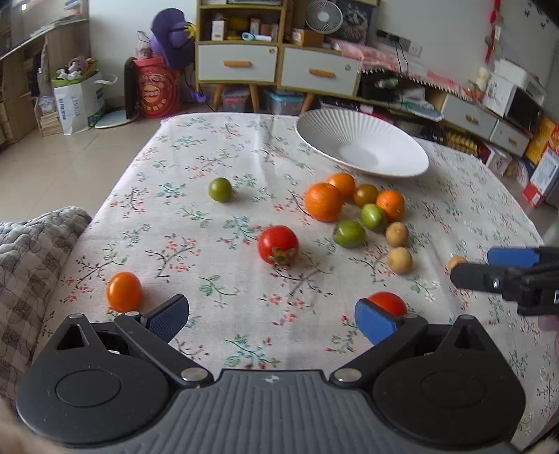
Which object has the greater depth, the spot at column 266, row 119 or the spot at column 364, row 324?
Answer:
spot at column 266, row 119
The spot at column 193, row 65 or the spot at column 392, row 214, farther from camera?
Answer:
spot at column 193, row 65
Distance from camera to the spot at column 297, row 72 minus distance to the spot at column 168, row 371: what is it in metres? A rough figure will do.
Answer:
0.98
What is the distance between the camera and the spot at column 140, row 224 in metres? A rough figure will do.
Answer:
0.26
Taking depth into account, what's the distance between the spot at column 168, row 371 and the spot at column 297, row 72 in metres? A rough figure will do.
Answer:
1.28
